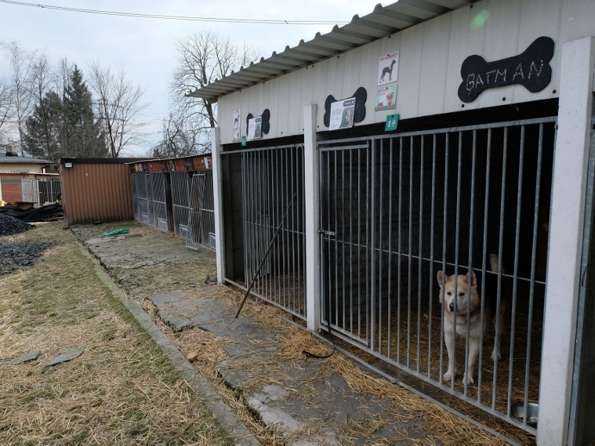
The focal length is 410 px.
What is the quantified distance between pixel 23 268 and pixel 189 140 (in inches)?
869

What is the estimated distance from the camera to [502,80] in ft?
9.05

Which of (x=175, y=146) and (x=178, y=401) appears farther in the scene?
(x=175, y=146)

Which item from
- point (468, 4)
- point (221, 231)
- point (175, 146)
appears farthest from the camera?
point (175, 146)

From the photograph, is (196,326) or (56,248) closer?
(196,326)

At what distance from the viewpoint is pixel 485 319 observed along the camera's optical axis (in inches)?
156

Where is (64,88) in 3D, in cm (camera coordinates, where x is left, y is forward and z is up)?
(2155, 3714, 1240)

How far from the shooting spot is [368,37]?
3759 mm

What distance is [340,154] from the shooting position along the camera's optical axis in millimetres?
5439

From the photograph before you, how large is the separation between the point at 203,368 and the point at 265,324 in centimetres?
128

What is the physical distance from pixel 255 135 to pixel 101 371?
3502mm

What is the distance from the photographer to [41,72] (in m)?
34.9

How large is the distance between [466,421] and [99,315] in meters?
4.90

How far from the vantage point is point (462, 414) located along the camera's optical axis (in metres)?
3.21

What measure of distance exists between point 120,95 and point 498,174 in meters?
36.7

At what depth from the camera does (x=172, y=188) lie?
12.1 meters

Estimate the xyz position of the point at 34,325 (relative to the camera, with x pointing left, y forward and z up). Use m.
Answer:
(3.58, 5.46, -1.40)

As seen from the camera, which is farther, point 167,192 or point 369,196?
point 167,192

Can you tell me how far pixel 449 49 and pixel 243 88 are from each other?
3.52m

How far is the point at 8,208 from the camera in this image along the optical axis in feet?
55.8

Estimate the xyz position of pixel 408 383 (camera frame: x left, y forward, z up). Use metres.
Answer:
(-1.00, 3.74, -1.46)

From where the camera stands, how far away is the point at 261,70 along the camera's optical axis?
197 inches

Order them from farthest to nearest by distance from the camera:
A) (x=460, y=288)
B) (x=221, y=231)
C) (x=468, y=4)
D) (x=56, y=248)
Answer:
1. (x=56, y=248)
2. (x=221, y=231)
3. (x=460, y=288)
4. (x=468, y=4)
